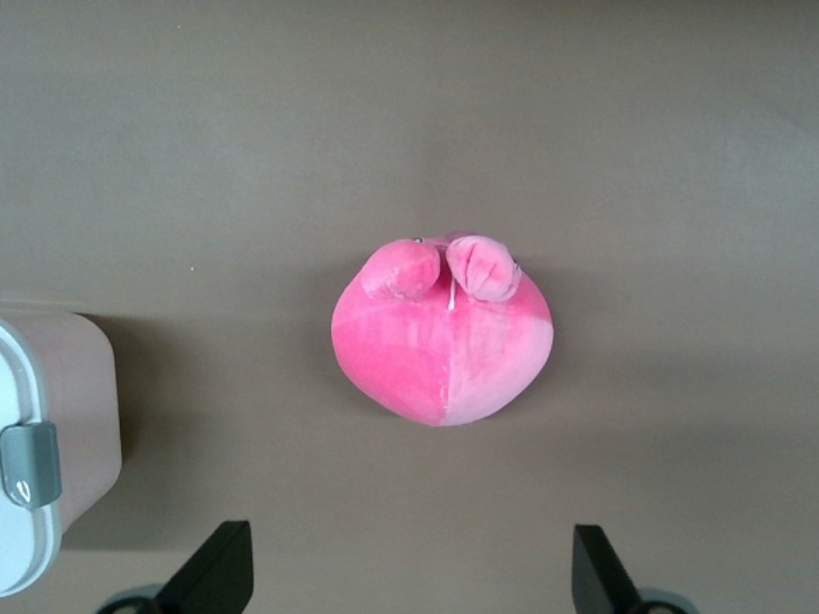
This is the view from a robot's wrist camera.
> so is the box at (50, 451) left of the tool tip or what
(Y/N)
Y.
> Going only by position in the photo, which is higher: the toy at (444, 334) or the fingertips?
The toy at (444, 334) is higher in the photo.
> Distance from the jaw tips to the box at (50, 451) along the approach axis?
About 25.3 centimeters along the axis.
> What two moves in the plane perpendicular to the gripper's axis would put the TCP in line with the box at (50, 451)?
It's 30.0 centimeters to the left and 5.6 centimeters down in the gripper's frame.
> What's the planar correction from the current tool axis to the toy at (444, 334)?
To line the gripper up with the toy at (444, 334) in its own frame, it should move 0.6 centimeters to the right and 3.6 centimeters up.
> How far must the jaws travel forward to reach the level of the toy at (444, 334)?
Looks like 24.7 centimeters.
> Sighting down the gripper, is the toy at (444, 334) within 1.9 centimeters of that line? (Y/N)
N.
